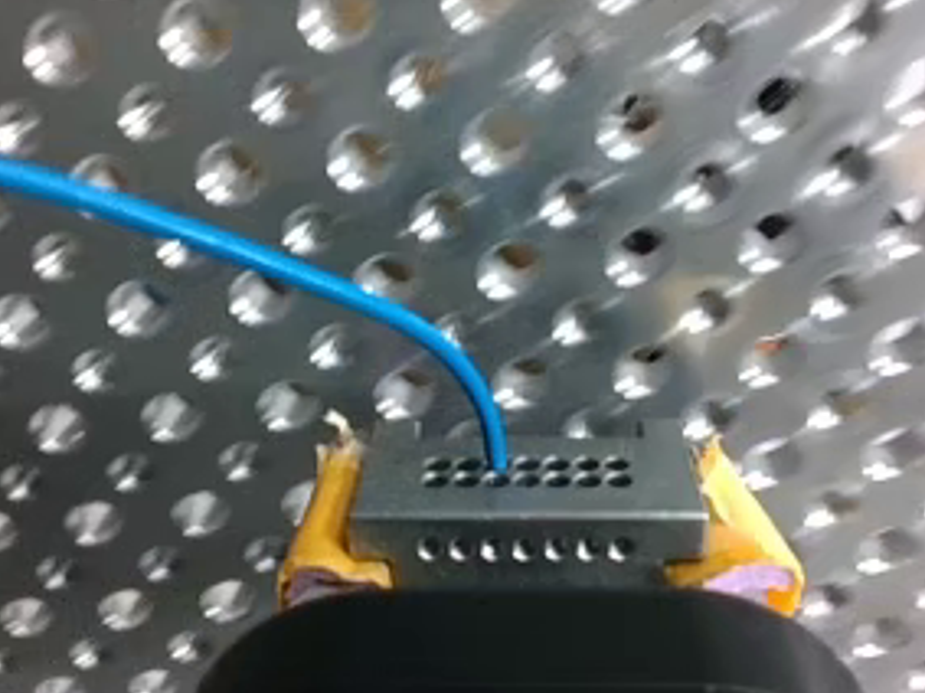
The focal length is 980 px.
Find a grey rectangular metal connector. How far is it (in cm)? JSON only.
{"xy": [580, 521], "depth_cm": 11.3}
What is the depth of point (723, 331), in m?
0.156
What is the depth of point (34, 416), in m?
0.168
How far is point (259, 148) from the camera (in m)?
0.146
